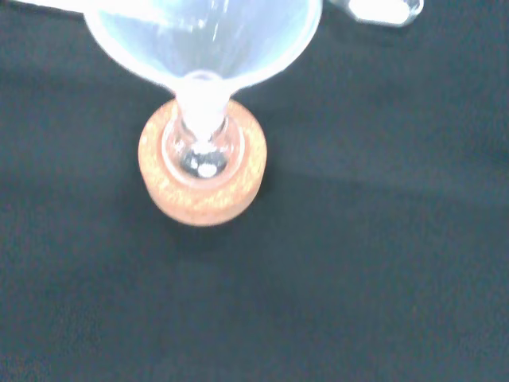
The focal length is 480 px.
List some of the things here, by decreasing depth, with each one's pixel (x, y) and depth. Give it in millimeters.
cork ring stand: [186, 204]; 287 mm
round-bottom glass flask: [203, 146]; 275 mm

